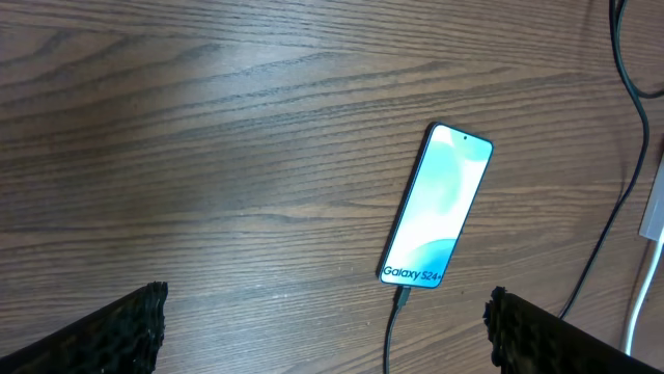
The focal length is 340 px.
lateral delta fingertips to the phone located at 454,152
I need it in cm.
Right by 11.2 cm
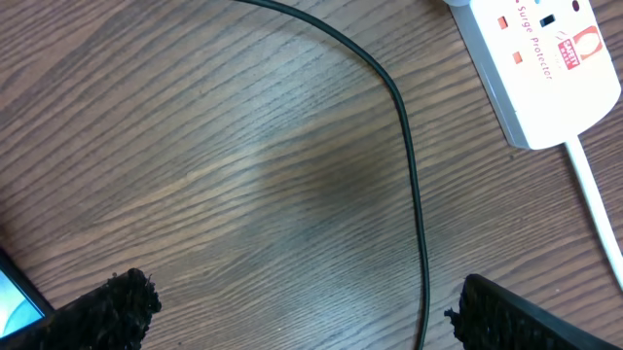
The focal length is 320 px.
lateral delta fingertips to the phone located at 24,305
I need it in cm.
Left by 22.4 cm
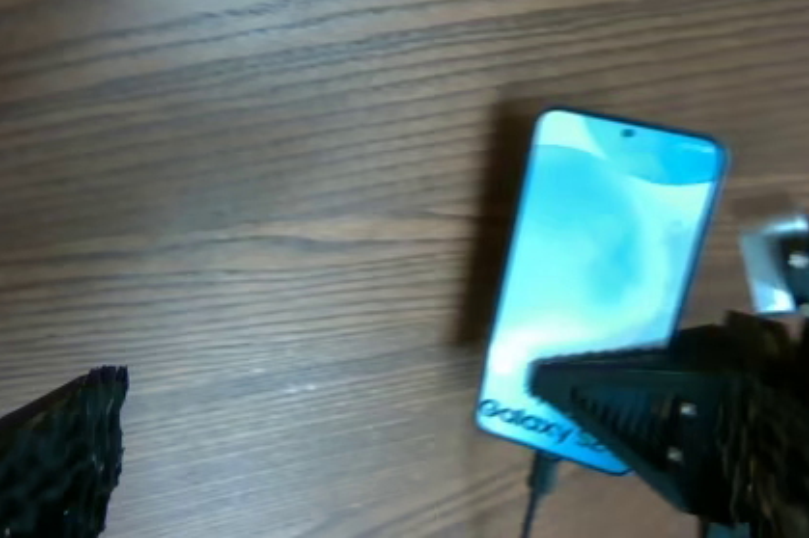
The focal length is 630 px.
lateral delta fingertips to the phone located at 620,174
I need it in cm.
Right by 7.8 cm
